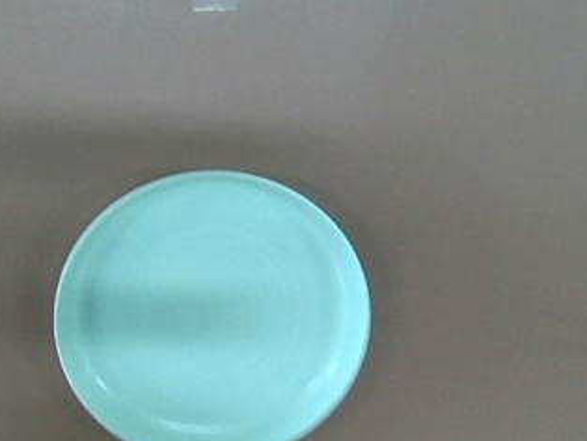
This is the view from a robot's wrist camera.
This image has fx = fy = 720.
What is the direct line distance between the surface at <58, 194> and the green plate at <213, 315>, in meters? 0.116
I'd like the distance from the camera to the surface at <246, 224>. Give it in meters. 0.420
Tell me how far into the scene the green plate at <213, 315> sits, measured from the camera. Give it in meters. 0.432
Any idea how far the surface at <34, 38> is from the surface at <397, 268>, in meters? 0.247
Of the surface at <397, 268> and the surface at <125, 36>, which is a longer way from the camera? surface at <397, 268>
